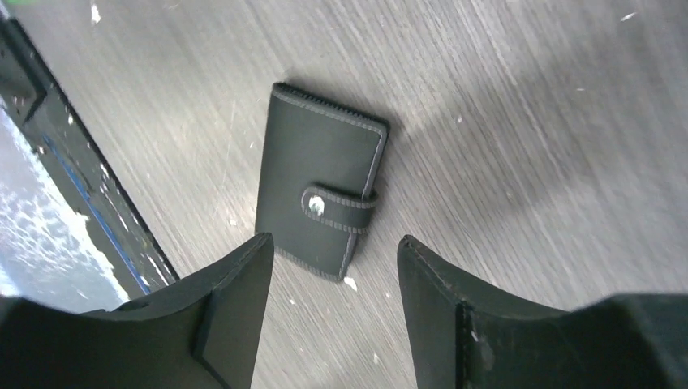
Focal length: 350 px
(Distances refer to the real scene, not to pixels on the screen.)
The estimated distance from the spot at pixel column 121, row 74 to the spot at pixel column 459, row 127 is 26 centimeters.
Measured from the camera, the spot at pixel column 356, row 308 is 25 centimeters away.
The spot at pixel column 551, row 89 sits 15 centimeters from the camera.
The spot at pixel column 121, row 74 sits 28 centimeters from the camera.
Seen from the camera, the spot at pixel column 20, row 368 lies at a depth of 4 centimeters.
The spot at pixel column 352, row 248 is at a depth of 21 centimeters.
The picture puts the spot at pixel column 459, row 127 at a depth of 17 centimeters.
The camera depth at the spot at pixel column 173, row 100 is 26 centimeters.
